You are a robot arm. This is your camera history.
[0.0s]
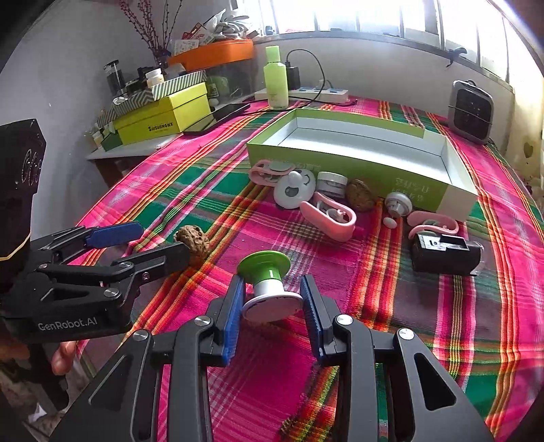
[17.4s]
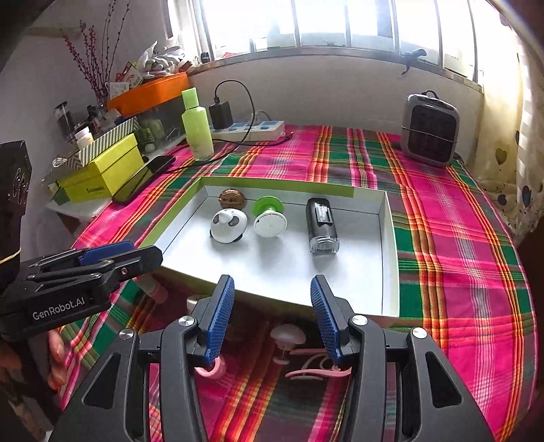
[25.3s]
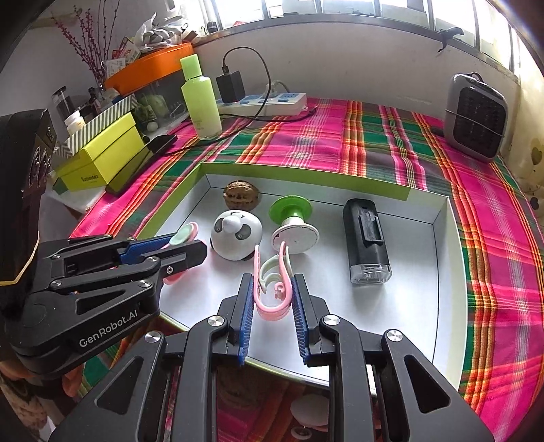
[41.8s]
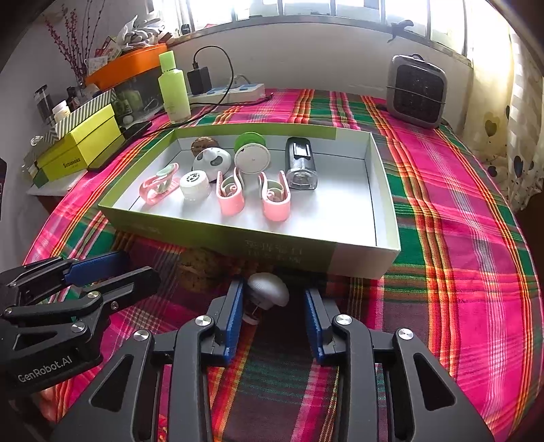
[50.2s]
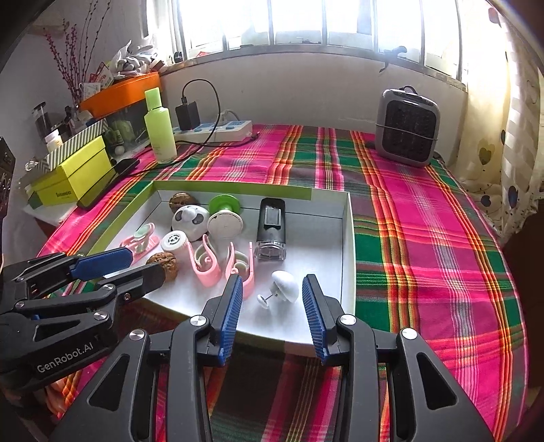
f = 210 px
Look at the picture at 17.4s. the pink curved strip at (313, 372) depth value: 11 cm
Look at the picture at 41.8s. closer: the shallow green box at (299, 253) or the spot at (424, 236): the shallow green box at (299, 253)
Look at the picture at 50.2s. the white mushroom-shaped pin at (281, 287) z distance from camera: 14 cm
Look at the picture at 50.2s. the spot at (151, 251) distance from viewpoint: 20 cm
